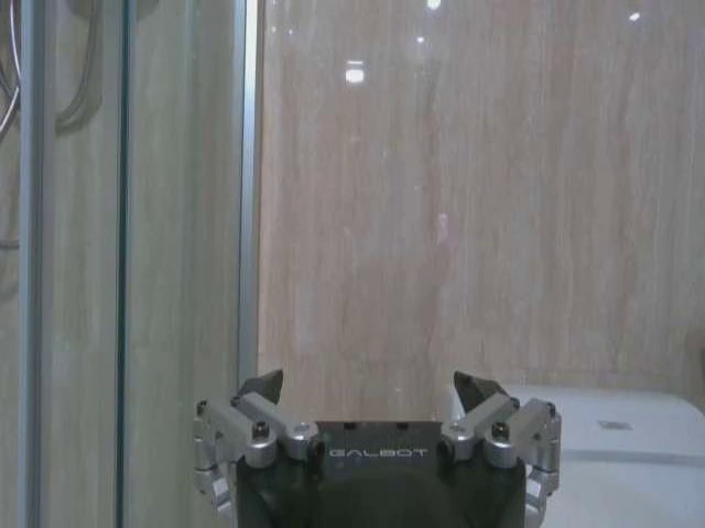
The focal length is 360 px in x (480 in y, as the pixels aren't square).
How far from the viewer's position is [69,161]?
348mm

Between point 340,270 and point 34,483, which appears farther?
point 340,270

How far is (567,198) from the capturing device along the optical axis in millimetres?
736

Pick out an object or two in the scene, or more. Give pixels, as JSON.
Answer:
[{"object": "glass shower door", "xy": [132, 265]}]

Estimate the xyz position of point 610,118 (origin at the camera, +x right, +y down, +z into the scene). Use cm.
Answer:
(52.6, -23.7, 73.0)

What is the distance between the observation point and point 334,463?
125mm

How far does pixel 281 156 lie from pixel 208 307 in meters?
0.281

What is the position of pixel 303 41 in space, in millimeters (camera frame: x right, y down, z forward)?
(-116, -373, 767)

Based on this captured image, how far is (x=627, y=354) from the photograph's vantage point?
742mm

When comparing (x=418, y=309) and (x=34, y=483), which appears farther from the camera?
(x=418, y=309)

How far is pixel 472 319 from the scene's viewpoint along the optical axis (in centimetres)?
74.6

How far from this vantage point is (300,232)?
748mm

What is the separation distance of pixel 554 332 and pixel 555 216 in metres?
0.183

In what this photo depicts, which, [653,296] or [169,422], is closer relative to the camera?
[169,422]

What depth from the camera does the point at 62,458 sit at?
33.7cm

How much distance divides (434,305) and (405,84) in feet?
1.160

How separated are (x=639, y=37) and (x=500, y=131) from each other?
1.074ft

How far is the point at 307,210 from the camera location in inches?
29.40
